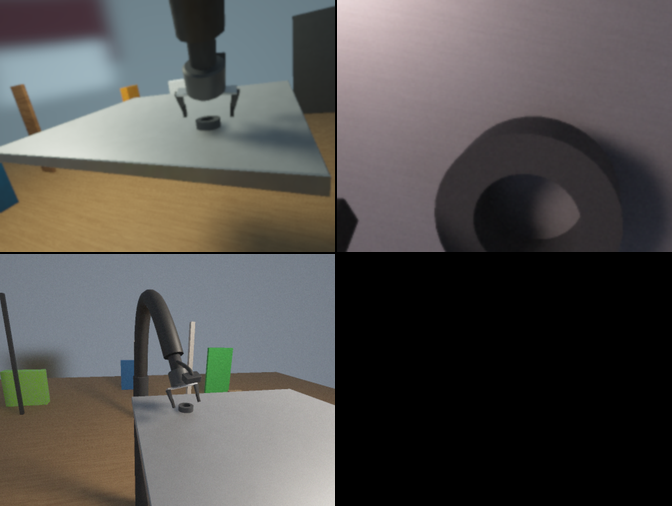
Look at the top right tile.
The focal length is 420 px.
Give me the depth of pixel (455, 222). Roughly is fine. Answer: 13 centimetres
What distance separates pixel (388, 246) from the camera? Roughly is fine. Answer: 16 centimetres
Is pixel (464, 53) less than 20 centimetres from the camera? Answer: Yep
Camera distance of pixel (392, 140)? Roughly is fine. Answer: 15 centimetres
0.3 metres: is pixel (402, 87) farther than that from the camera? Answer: Nope
